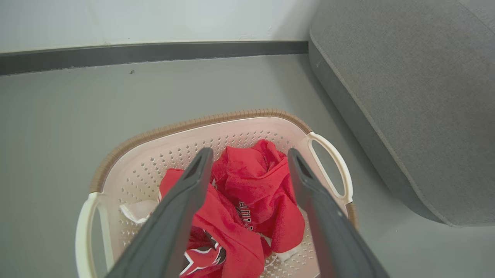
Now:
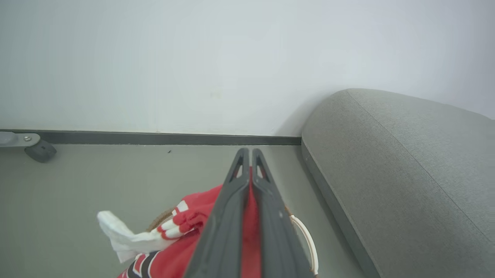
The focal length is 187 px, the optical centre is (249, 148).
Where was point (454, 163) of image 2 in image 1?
out of view
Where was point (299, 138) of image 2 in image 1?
[305, 42]
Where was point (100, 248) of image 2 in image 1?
[61, 204]
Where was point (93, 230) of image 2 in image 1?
[47, 183]
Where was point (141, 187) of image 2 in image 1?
[101, 123]
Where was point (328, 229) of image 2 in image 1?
[344, 149]
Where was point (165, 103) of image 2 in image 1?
out of view
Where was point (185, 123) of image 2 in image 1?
[142, 24]
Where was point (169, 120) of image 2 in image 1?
[116, 21]
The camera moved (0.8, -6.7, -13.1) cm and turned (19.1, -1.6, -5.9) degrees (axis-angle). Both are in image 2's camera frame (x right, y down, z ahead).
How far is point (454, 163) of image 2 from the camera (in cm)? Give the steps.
Same point in image 1: out of view, so can't triangulate
Depth by eye: about 36.9 cm
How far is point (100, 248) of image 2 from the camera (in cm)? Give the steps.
Same point in image 1: (61, 204)
Lens distortion: too large to triangulate
Depth by eye: about 39.5 cm
